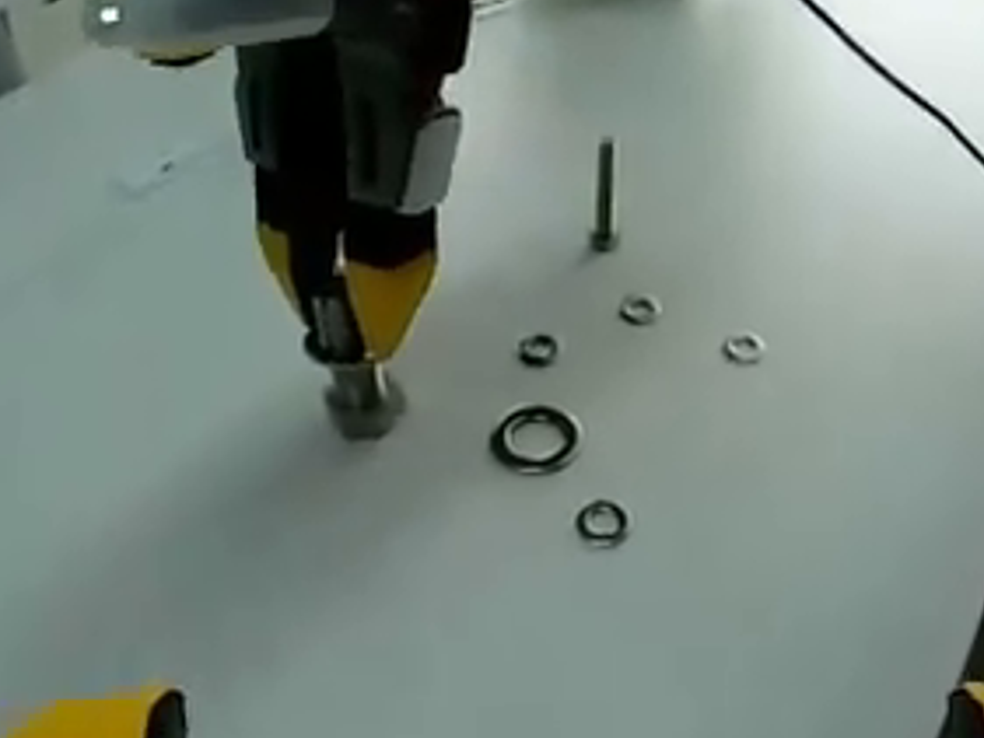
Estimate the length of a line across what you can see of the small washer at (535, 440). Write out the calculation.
Real size ≈ 3.4 cm
Endpoints: (492, 440), (579, 440)
Apparent size = 579 - 492 = 87 px
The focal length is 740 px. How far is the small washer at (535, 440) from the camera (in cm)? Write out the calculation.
Depth = focal length × real size / apparent size = 740 × 3.4 / 87 = 28.9 cm
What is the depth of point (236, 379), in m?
0.316
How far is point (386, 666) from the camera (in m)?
0.215
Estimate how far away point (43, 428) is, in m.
0.294
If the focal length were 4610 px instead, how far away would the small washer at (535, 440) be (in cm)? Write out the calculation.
Depth = focal length × real size / apparent size = 4610 × 3.4 / 87 = 180.2 cm
